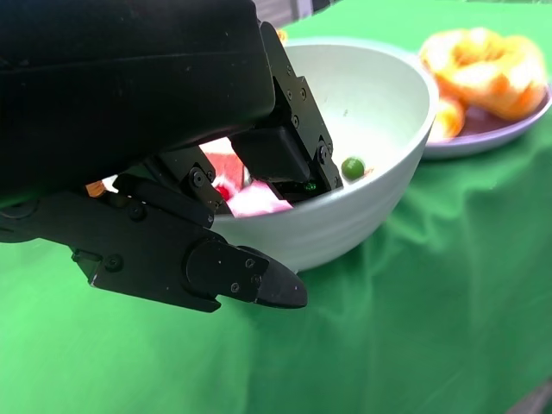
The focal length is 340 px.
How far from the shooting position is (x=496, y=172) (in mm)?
263

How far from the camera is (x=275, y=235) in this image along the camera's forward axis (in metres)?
0.169

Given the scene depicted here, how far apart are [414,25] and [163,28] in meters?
0.598

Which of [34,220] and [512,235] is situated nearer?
[34,220]

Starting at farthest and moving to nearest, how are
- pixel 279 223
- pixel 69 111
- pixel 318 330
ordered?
pixel 318 330 > pixel 279 223 > pixel 69 111

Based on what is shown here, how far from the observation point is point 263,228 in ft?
0.544

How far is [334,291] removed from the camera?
21.6 cm

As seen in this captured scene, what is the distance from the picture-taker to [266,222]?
0.164m

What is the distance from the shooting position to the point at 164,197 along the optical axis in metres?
0.114

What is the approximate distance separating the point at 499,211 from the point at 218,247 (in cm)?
25.0

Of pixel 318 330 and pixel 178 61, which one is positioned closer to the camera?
pixel 178 61

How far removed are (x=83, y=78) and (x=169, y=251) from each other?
2.23 inches

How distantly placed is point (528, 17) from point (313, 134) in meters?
0.538

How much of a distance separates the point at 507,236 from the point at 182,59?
30.9cm

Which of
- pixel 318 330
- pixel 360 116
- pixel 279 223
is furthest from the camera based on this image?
pixel 360 116

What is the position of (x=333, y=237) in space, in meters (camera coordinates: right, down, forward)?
(0.027, 0.015, 0.178)

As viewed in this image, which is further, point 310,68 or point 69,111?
point 310,68

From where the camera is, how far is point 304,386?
0.179 metres

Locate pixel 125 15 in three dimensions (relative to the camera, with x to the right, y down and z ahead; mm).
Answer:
(-32, -40, 68)

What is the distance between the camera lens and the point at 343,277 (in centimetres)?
22.3

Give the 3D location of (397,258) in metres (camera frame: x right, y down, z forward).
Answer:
(0.078, 0.034, 0.227)

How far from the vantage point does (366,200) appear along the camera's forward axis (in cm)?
17.2

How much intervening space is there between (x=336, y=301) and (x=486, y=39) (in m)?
0.265
